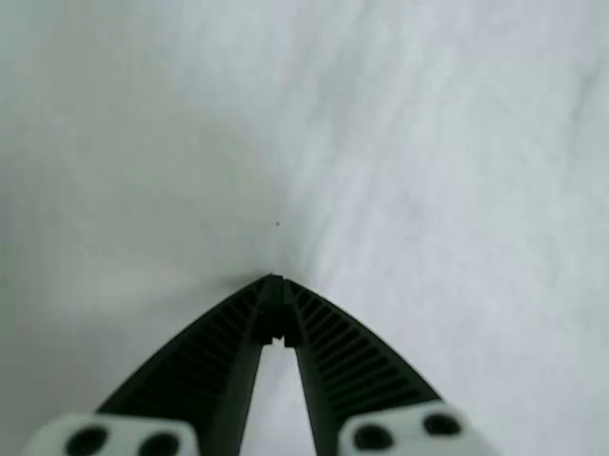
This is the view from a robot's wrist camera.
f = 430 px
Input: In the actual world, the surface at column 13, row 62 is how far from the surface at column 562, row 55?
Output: 147 mm
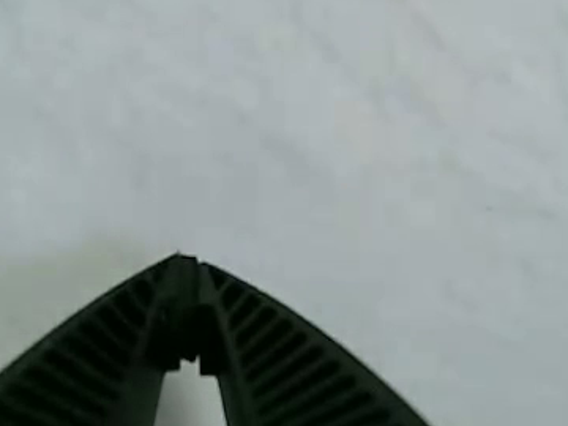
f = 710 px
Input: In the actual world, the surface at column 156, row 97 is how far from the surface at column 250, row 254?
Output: 37 mm
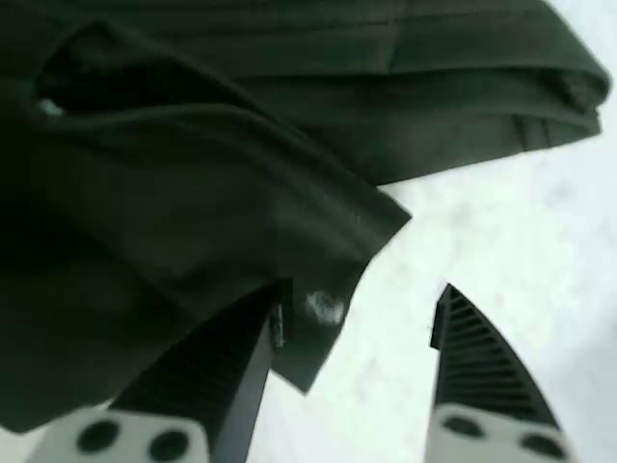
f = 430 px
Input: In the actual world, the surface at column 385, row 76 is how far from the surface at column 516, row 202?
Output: 60 mm
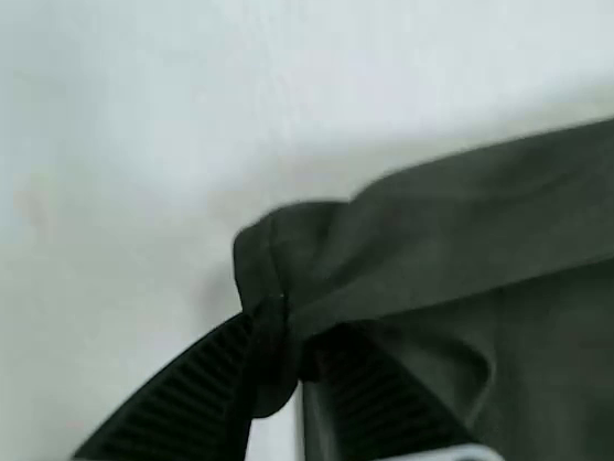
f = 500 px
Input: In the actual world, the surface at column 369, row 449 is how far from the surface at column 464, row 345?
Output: 104 mm
